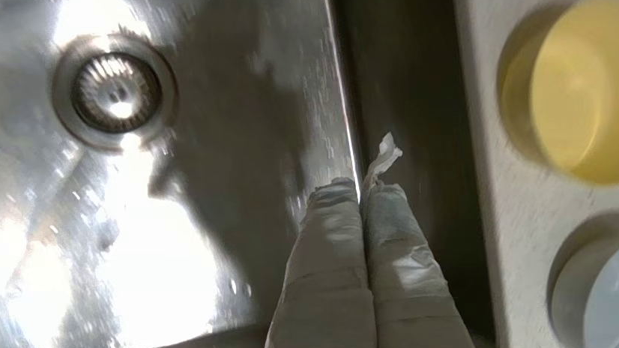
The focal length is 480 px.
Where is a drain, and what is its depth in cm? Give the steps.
Location: (114, 83)
Opposite edges: (52, 92), (174, 92)
Span in the image = 174 - 52 = 122 px
Real span ≈ 11.4 cm
Depth = focal length * real span / span in the image = 480 * 11.4 / 122 = 44.9 cm
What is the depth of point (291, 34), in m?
0.51
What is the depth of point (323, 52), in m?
0.52
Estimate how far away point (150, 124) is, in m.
0.49
